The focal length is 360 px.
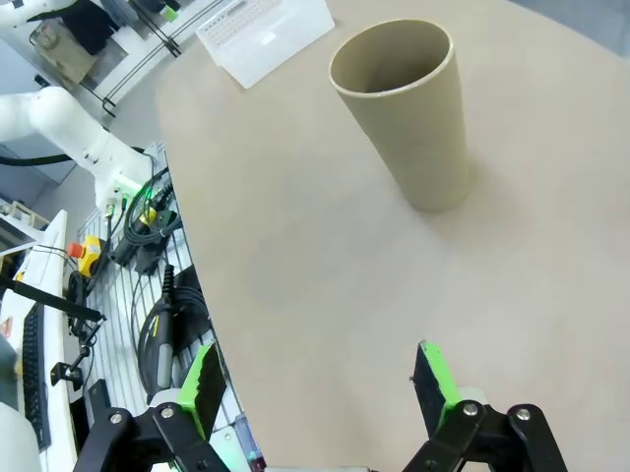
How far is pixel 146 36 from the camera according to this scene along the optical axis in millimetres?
3014

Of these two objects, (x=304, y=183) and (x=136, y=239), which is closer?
(x=304, y=183)

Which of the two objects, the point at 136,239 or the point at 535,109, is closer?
the point at 535,109

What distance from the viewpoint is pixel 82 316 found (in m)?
0.566

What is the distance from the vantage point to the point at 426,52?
0.230 m

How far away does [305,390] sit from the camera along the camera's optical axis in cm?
30.3

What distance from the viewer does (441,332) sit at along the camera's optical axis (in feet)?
0.890

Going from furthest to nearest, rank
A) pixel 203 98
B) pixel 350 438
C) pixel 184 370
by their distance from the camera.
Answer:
1. pixel 203 98
2. pixel 184 370
3. pixel 350 438

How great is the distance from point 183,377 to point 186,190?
0.312 metres

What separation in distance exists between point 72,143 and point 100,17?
3.243 meters

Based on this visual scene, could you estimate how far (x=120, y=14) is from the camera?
2687 millimetres

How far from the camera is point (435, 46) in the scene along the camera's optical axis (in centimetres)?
21.7

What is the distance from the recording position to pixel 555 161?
0.278 m

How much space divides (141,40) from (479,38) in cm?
385.3

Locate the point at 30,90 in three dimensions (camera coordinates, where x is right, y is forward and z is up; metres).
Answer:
(-2.821, 2.462, 1.555)

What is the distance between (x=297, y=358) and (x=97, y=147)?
710mm

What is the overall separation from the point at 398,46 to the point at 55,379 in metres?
0.899

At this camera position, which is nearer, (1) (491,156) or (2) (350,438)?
(2) (350,438)

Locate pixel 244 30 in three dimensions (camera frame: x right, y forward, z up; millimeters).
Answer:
(-162, 696, 492)

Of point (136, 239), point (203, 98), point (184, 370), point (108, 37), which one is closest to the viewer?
point (184, 370)

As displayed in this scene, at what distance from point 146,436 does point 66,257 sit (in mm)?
1049

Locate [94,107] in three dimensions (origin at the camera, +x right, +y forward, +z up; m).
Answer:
(-2.358, 3.109, 1.503)

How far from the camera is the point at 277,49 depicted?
53.4cm
